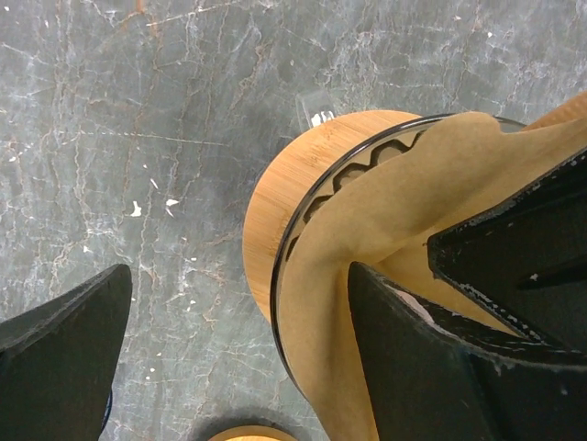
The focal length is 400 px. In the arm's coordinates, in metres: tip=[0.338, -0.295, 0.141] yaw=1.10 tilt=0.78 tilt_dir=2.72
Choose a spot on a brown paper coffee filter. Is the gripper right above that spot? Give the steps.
Brown paper coffee filter: pixel (470, 164)
Going straight down, the gripper lands at: (241, 254)
Error right in the image ≈ 0.058 m
Error up in the image ≈ 0.038 m
Image right, in the arm's axes = (cos(yaw), sin(yaw)) = (cos(1.10), sin(1.10)) = (0.454, 0.891)
Image up, in the arm's axes = (-sin(yaw), cos(yaw)) = (-0.891, 0.454)
Move = error right × image right + error up × image up = 0.058 × (0.454, 0.891) + 0.038 × (-0.891, 0.454) = (-0.008, 0.069) m
Goal = tip + move = (0.338, -0.295) + (-0.008, 0.069) = (0.330, -0.226) m
Distance to move = √((-0.008)² + 0.069²) = 0.069 m
Lined up (within 0.02 m)? 0.069 ≥ 0.02, so no
